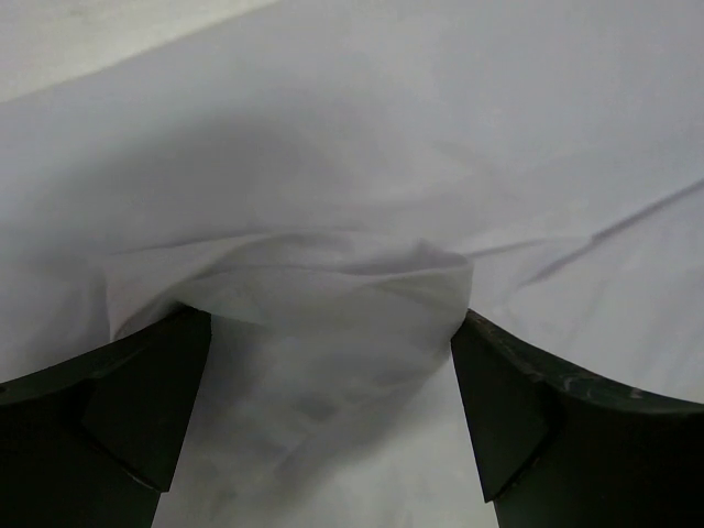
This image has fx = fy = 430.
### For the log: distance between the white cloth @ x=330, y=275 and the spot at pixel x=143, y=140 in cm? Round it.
approx. 7 cm

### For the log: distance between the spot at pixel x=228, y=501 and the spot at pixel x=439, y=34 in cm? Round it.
approx. 19 cm

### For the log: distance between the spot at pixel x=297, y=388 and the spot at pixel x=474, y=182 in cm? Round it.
approx. 11 cm

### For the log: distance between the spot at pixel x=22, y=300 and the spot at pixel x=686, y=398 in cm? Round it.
approx. 32 cm

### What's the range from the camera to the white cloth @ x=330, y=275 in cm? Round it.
approx. 15 cm

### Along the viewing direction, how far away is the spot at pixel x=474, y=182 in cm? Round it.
approx. 17 cm

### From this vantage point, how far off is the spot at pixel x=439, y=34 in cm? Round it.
approx. 15 cm

